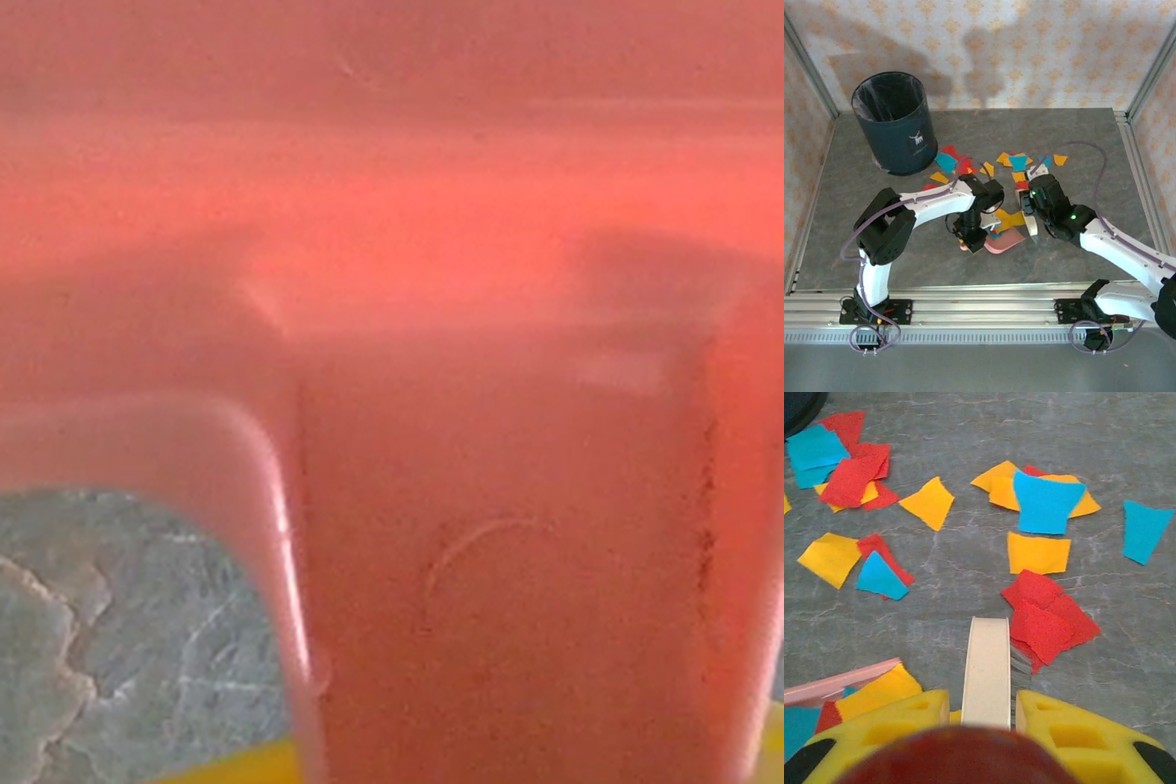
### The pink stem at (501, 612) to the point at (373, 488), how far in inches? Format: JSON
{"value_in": 0.4}

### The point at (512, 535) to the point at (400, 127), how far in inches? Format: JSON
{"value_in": 1.2}

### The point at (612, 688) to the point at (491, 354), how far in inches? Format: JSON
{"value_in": 0.8}

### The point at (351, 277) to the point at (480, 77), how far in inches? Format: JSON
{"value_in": 1.0}

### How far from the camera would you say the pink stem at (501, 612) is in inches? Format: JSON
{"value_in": 2.5}

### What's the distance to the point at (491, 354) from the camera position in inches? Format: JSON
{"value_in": 2.4}

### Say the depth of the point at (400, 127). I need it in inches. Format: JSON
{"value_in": 3.0}

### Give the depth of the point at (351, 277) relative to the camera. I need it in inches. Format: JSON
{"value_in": 2.4}

